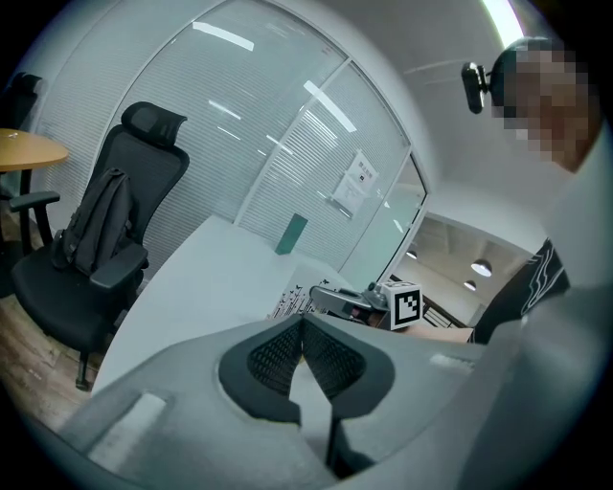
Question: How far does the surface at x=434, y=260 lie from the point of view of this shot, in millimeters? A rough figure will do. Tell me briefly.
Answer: 3640 mm.

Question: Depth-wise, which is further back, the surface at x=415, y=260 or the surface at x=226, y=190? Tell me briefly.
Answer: The surface at x=415, y=260 is the farther one.

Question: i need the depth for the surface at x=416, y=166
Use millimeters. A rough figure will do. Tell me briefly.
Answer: Depth: 1405 mm.

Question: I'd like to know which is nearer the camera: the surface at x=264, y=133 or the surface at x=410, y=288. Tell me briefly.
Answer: Going with the surface at x=410, y=288.

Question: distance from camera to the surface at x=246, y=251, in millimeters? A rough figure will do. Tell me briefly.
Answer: Maybe 626 mm.

